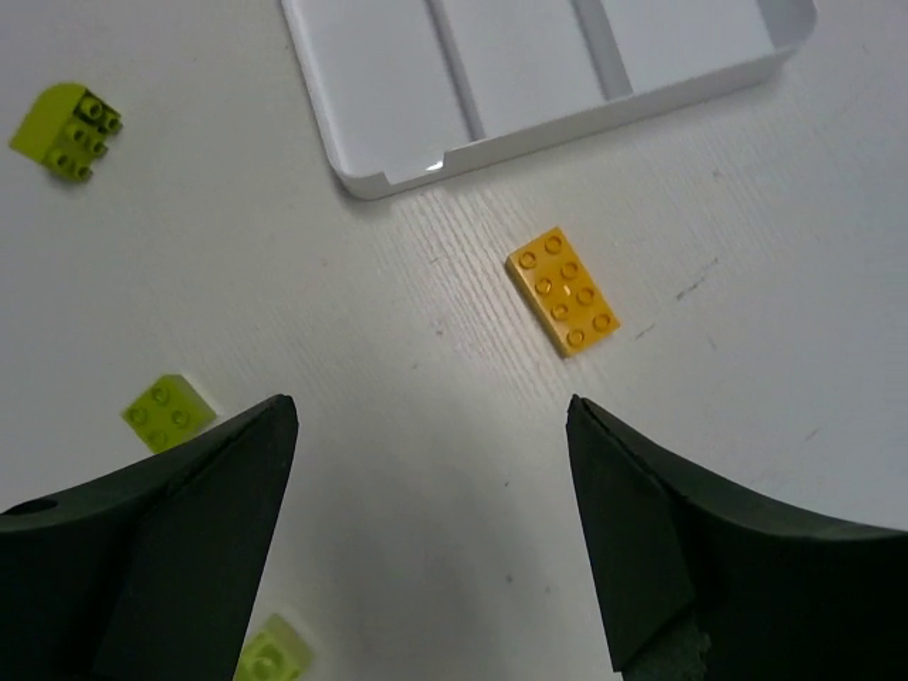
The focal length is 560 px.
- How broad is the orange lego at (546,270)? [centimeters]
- 3 centimeters
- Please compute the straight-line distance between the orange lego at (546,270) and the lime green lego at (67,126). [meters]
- 0.26 meters
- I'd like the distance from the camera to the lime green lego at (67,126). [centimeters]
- 29 centimeters
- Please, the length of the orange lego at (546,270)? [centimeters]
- 6 centimeters
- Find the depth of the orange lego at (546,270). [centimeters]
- 29 centimeters
